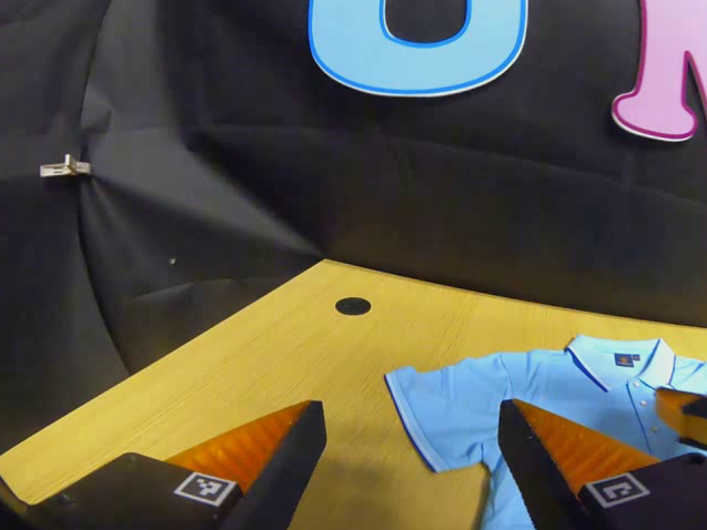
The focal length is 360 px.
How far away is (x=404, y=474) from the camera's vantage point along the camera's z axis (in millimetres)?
248

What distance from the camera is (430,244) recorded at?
0.532 metres

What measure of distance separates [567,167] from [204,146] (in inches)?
22.26

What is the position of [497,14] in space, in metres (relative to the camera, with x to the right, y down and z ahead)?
(0.144, -0.320, 0.284)

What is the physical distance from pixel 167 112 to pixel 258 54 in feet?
0.739

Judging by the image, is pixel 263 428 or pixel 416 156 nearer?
pixel 263 428

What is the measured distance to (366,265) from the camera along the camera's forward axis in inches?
24.60

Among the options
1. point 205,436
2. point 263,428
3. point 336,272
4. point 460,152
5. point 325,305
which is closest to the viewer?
point 263,428

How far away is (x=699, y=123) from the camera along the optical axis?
9.19 inches

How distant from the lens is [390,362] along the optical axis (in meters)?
0.394

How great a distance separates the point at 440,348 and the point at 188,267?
1.606ft

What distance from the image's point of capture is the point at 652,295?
1.307ft

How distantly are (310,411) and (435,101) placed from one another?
38.9 cm

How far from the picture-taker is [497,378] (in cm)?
35.7

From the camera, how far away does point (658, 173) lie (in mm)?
300

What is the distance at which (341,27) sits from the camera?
1.200ft

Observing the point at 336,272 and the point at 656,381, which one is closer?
the point at 656,381

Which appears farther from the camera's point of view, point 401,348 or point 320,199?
point 320,199

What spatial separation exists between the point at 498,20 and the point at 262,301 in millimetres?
520

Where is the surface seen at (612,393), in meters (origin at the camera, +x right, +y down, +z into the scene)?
(0.286, 0.177, 0.309)

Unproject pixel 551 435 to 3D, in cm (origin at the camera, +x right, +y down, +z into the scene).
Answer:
(6.8, 7.3, 10.3)

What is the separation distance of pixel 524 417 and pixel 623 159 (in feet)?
1.239

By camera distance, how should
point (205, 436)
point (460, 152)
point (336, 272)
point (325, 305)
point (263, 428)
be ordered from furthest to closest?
point (336, 272)
point (325, 305)
point (460, 152)
point (205, 436)
point (263, 428)
